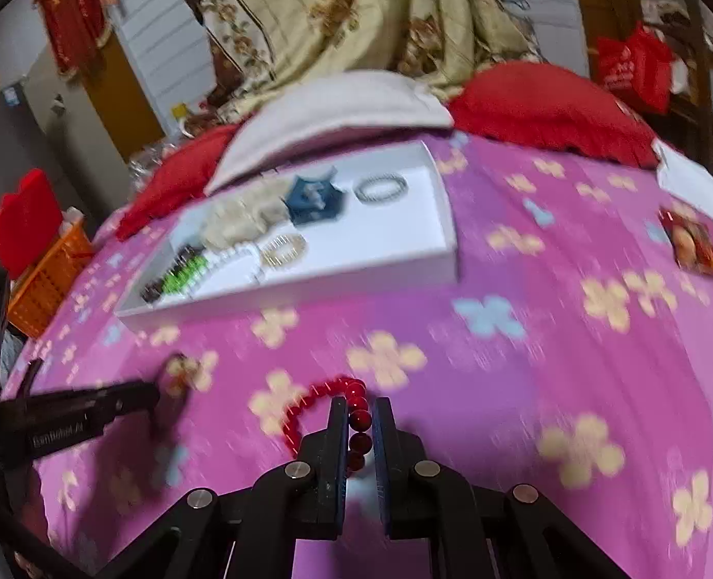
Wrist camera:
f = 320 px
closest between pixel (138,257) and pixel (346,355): pixel (346,355)
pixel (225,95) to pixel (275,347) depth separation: 28 inches
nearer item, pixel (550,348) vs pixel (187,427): pixel (550,348)
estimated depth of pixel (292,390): 7 inches
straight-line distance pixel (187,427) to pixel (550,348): 9 inches
